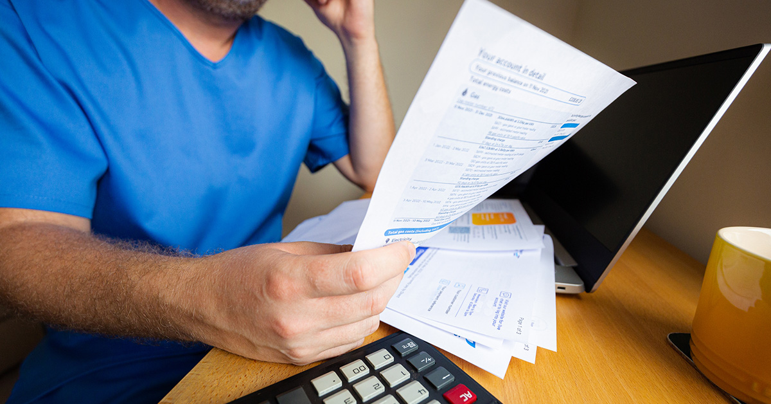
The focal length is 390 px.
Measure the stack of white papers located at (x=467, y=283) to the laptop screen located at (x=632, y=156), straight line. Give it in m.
0.212 meters
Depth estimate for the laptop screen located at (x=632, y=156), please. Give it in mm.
396 millimeters
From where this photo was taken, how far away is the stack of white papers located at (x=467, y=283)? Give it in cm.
36.5 centimeters
